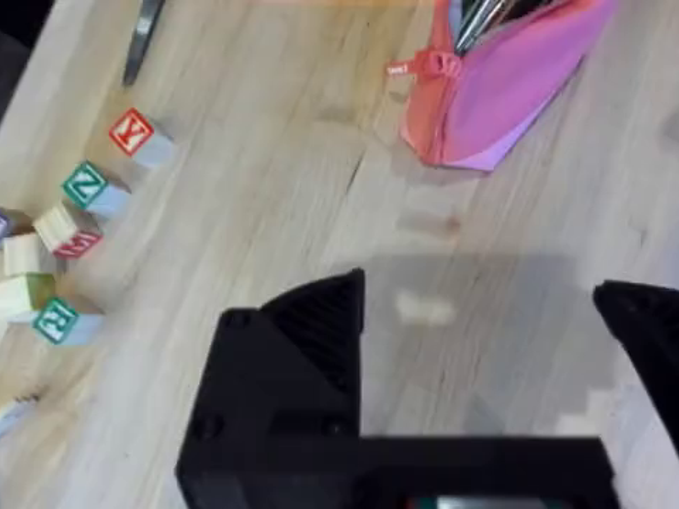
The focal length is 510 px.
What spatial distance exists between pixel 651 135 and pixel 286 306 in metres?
0.322

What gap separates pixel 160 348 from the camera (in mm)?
404

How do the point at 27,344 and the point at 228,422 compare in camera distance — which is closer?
the point at 228,422

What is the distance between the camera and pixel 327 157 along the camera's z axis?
0.403 m

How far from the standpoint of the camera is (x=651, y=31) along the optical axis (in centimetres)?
37.0

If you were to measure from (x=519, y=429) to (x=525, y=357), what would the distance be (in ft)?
0.159

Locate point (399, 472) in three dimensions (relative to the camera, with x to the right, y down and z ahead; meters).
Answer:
(0.012, 0.044, 0.102)

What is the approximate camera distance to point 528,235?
36.3 cm

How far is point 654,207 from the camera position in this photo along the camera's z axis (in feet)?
1.147

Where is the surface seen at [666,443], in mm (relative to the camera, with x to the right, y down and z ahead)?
(213, 123, 324)

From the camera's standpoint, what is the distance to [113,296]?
1.377 feet

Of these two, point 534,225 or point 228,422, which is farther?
point 534,225

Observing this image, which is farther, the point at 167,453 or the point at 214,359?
the point at 167,453

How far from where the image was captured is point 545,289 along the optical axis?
1.163 ft

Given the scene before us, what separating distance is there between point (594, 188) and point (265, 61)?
0.905 ft

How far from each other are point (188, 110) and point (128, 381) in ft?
0.727

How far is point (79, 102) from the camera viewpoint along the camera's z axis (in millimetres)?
458

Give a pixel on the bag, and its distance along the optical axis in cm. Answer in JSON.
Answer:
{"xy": [504, 78], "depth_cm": 31.5}
